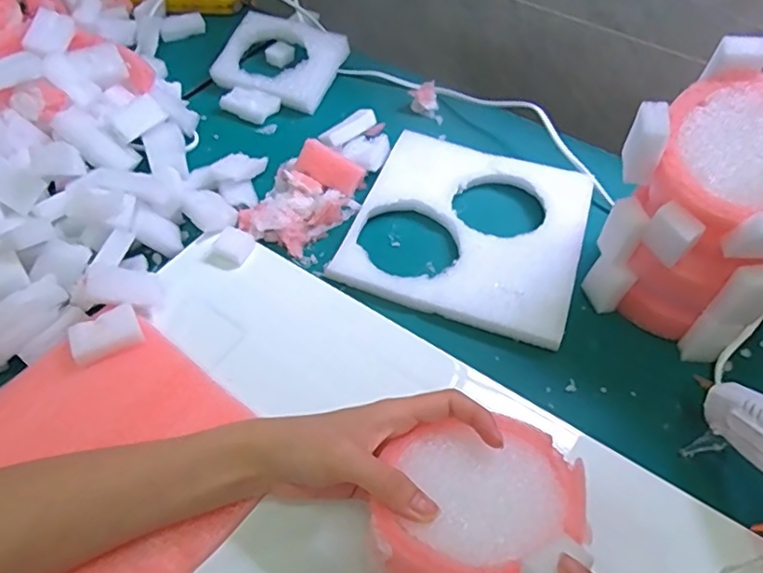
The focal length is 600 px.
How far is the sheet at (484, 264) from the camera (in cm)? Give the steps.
Endpoints: (326, 264), (563, 336)
True size ≈ 20.1 cm
Apparent size = √((563 - 326)² + (336 - 264)²) = 248 px
Distance = focal length · true size / apparent size = 600 · 20.1 / 248 = 48.6 cm
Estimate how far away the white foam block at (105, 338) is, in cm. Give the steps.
Endpoints: (70, 350), (138, 321)
True size ≈ 4.9 cm
Apparent size = √((138 - 70)² + (350 - 321)²) = 74 px
Distance = focal length · true size / apparent size = 600 · 4.9 / 74 = 39.7 cm
